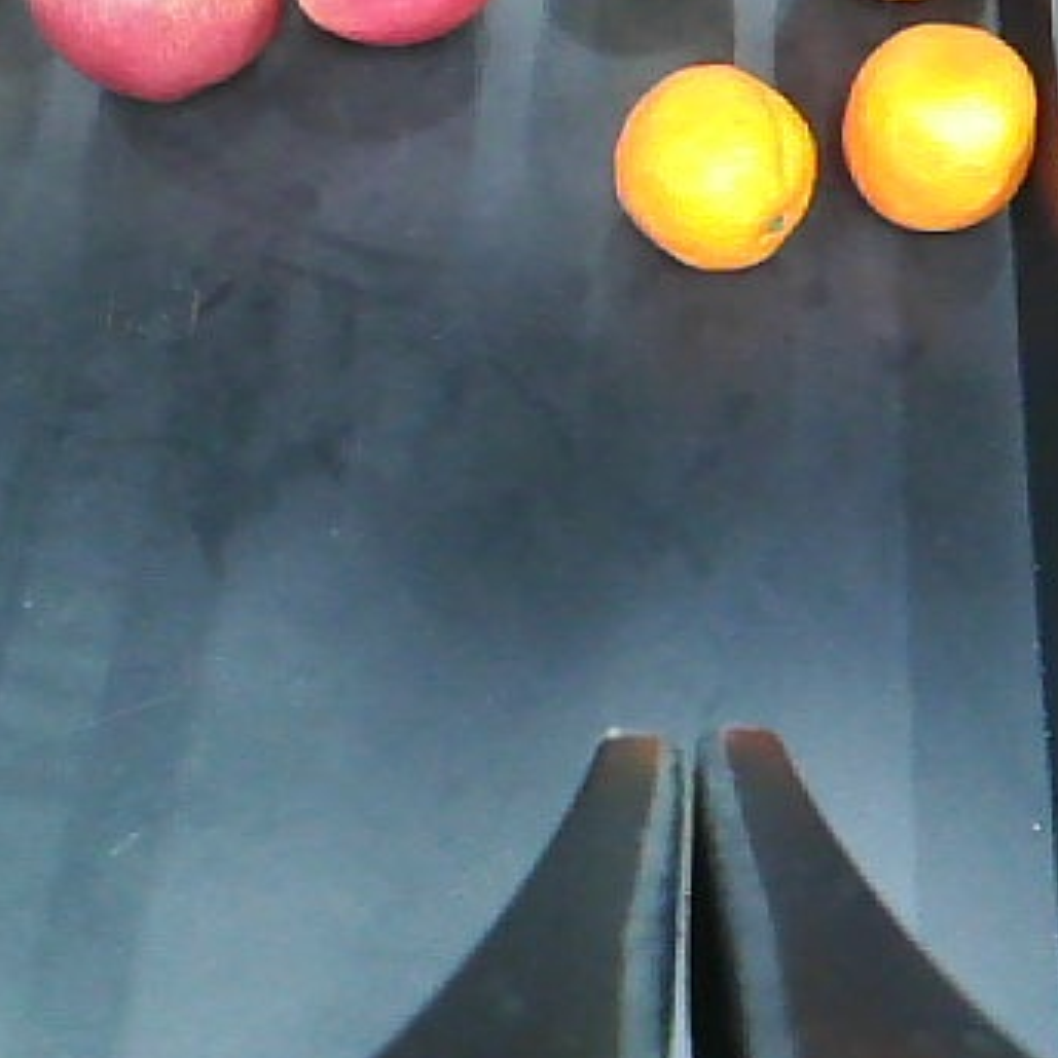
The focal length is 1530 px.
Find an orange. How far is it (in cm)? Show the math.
Location: (717, 149)
Opposite edges: (634, 105), (794, 225)
Size in the image = sqrt((794 - 634)^2 + (225 - 105)^2) = 200 px
Actual size ≈ 7.3 cm
Depth = focal length * actual size / size in the image = 1530 * 7.3 / 200 = 55.8 cm
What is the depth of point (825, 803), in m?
0.507
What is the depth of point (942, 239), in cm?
60.7
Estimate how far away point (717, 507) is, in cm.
55.3
